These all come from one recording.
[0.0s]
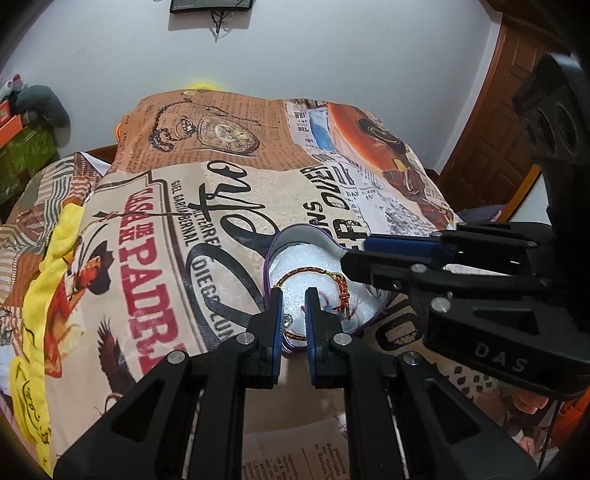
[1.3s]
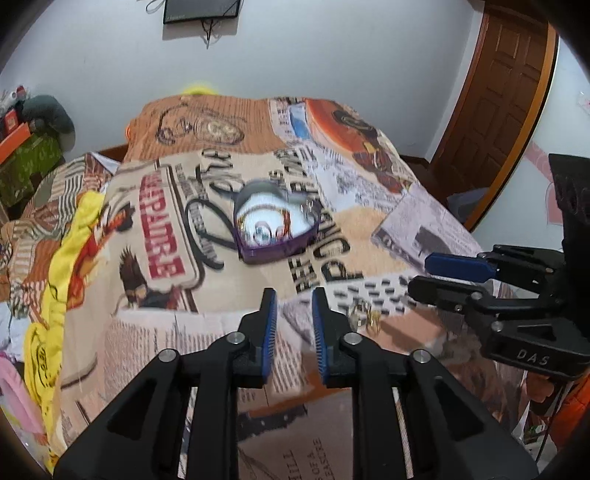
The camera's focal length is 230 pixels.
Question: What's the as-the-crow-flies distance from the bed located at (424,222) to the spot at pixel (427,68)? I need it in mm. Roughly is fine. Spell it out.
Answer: One thousand seven hundred sixty-six millimetres.

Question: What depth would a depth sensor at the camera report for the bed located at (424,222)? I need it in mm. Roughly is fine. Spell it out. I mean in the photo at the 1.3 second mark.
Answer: Three hundred forty-three millimetres.

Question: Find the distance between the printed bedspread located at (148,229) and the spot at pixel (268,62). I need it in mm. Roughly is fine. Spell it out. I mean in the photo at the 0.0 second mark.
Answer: One thousand one hundred eighty-three millimetres.

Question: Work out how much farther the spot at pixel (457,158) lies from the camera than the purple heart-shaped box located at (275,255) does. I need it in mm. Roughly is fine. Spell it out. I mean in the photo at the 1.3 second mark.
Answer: One thousand three hundred thirty millimetres.

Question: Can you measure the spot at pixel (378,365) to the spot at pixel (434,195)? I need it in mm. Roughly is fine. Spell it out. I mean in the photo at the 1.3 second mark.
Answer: One thousand nine hundred ninety-six millimetres.

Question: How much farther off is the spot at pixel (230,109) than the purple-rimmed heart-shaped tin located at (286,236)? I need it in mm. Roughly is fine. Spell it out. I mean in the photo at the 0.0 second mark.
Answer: Two hundred ninety-seven millimetres.

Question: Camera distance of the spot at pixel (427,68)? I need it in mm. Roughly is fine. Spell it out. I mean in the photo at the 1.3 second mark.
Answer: One thousand one hundred eighty-two millimetres.

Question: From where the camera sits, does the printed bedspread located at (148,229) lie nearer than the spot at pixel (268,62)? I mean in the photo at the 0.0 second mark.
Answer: Yes.

